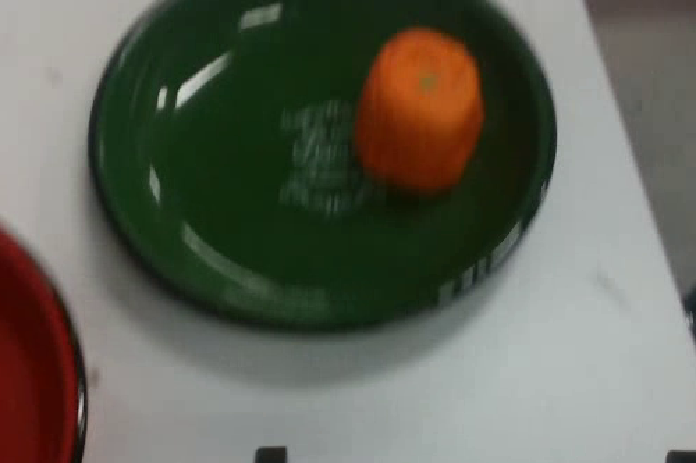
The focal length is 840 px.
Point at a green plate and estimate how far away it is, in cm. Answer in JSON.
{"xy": [233, 184], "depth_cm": 42.0}
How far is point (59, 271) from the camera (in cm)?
40.5
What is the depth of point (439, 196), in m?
0.418
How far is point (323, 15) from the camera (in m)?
0.458
